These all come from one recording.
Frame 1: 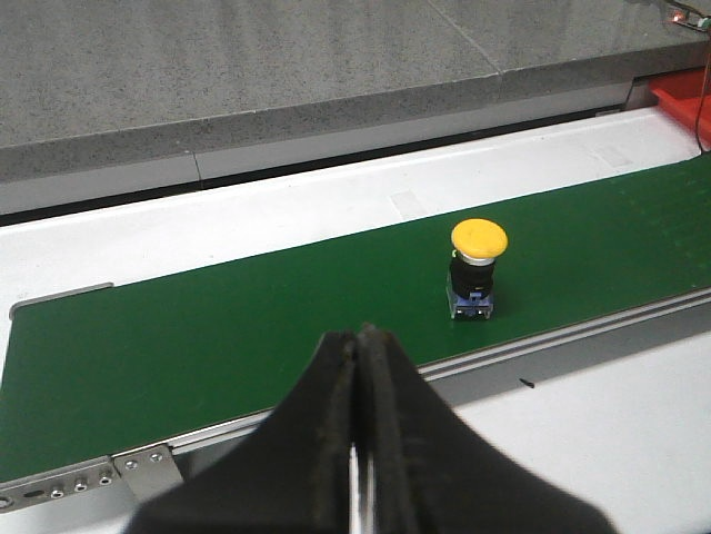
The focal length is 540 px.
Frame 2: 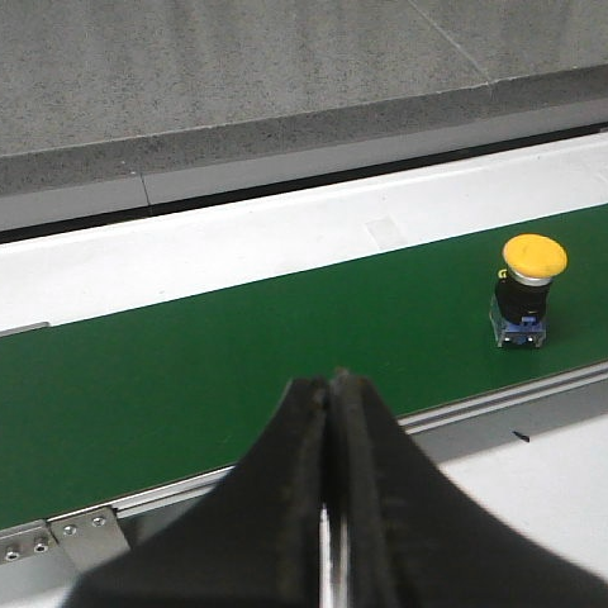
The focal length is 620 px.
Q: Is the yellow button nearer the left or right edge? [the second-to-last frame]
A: right
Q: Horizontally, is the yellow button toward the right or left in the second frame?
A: right
